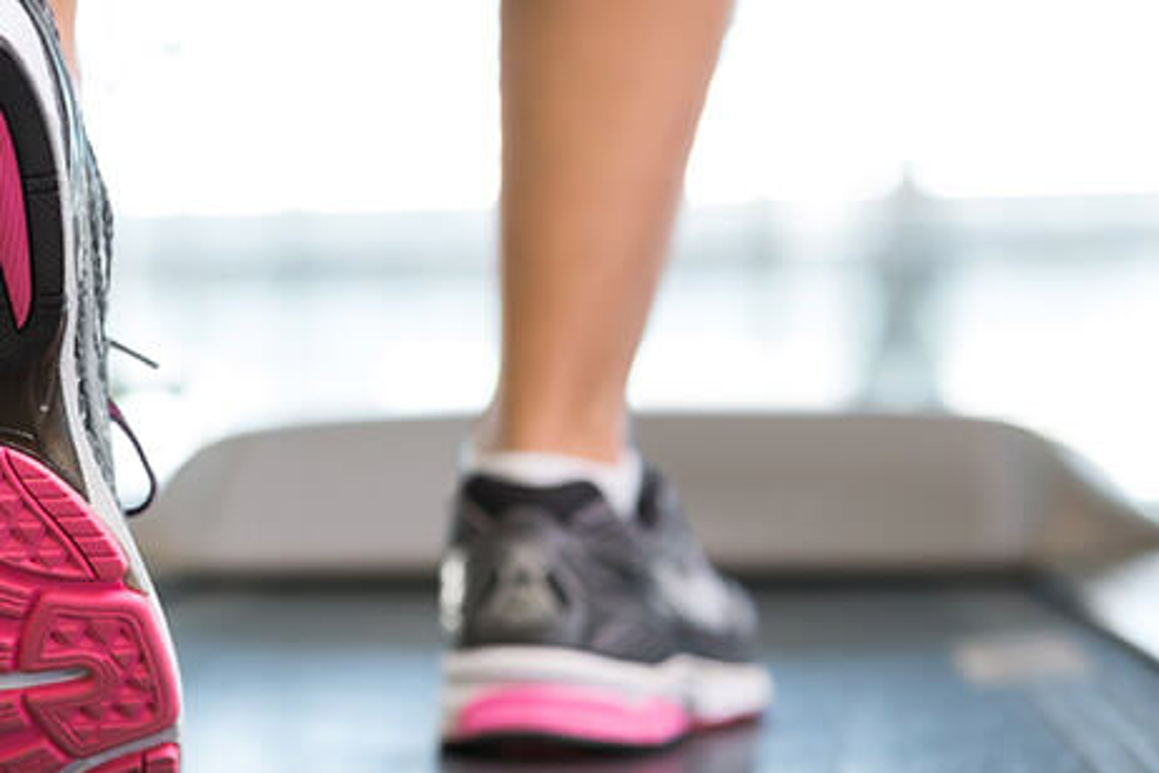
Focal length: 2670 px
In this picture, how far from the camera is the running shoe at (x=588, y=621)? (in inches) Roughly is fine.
39in.
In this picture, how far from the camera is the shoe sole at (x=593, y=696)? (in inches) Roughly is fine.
38in.
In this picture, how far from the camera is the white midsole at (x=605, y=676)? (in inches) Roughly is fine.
39in.
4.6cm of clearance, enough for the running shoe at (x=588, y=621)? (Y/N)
N.
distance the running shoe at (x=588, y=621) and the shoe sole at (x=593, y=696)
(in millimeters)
28mm.
